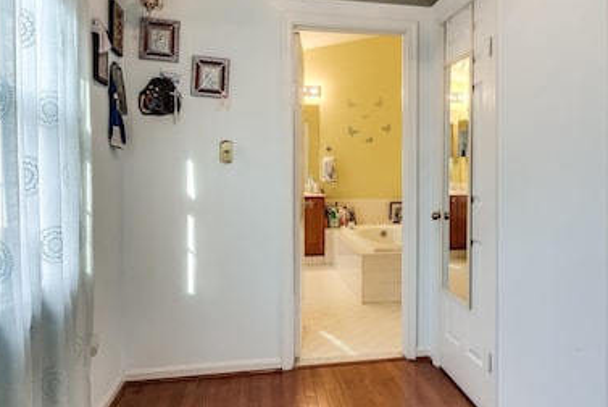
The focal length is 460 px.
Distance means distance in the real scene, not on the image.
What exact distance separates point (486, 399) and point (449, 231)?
0.95 metres

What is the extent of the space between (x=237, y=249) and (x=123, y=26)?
1435 millimetres

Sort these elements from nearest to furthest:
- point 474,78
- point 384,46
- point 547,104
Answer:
point 547,104 → point 474,78 → point 384,46

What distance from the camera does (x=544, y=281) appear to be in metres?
1.76

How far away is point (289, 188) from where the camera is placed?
294cm

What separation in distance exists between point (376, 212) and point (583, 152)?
511 centimetres

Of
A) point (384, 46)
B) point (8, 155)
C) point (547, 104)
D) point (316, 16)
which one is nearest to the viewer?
point (8, 155)

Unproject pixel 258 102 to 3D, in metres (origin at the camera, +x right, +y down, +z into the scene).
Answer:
(-0.26, -0.62, 2.91)

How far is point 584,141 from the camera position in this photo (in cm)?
148

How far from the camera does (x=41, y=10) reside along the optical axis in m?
1.65

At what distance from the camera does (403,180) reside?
2970 millimetres

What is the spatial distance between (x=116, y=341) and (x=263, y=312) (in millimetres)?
813

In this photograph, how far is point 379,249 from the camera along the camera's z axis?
463cm

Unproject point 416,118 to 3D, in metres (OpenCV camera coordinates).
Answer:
(0.75, -0.55, 2.93)

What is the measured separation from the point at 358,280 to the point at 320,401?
221cm

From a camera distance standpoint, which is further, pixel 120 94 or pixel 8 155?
pixel 120 94

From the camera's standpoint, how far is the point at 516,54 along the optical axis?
191 centimetres

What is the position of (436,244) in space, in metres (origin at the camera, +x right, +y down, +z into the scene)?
(0.87, 0.27, 2.95)

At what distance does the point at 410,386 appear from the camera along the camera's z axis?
8.83 feet

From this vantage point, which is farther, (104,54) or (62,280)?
(104,54)

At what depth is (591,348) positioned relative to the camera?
4.90 ft

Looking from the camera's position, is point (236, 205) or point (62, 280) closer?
point (62, 280)

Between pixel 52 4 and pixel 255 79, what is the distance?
132cm
